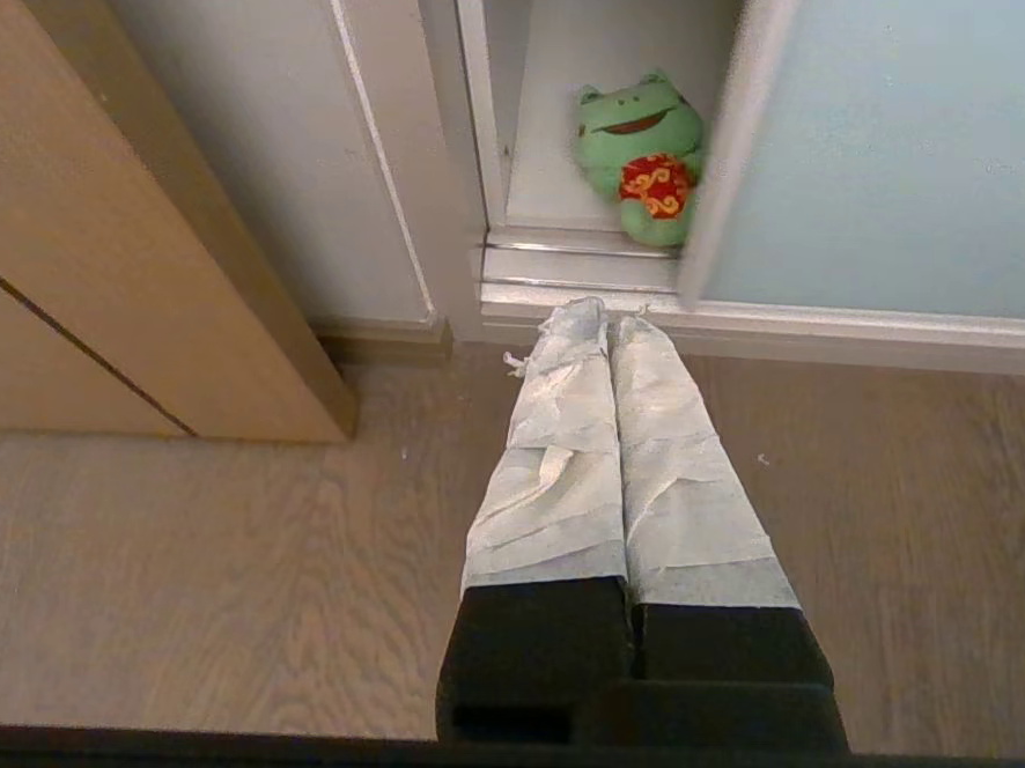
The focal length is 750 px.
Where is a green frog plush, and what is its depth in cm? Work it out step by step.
Location: (640, 154)
Edges: (630, 238), (644, 76)
Size in pixels = √((644 − 630)² + (238 − 76)²) = 163 px
Actual size ≈ 17.0 cm
Depth = focal length × actual size / size in pixels = 750 × 17.0 / 163 = 78.2 cm
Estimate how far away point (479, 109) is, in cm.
63.8
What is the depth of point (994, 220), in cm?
58.5
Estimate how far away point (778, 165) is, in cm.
54.3
